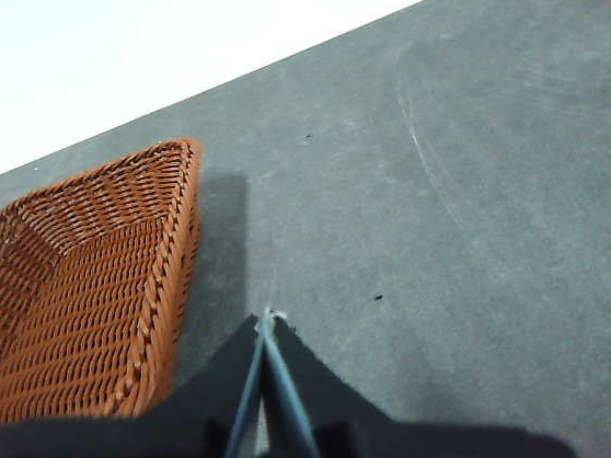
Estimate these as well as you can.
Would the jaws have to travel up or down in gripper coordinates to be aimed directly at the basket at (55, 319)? down
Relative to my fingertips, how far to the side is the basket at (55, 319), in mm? left by 155
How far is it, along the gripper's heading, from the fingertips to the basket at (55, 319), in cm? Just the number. 19.8
